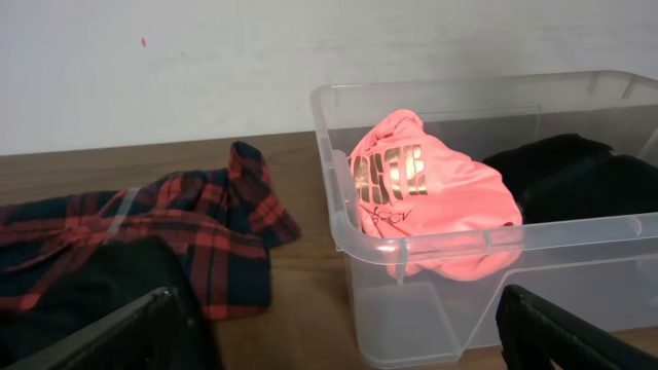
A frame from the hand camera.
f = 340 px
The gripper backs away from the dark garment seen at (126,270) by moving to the right.
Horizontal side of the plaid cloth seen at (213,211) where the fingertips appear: right
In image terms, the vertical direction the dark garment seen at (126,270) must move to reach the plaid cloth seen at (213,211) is up.
